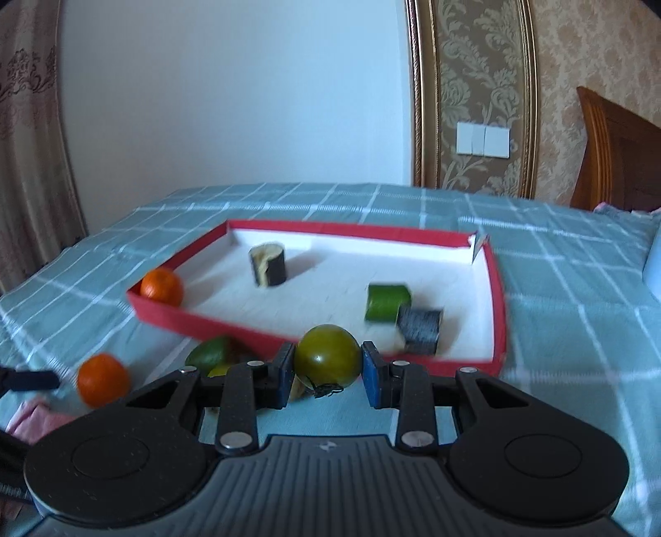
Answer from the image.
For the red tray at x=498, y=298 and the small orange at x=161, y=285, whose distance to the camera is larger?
the small orange

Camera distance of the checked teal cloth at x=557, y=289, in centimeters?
about 26.4 cm

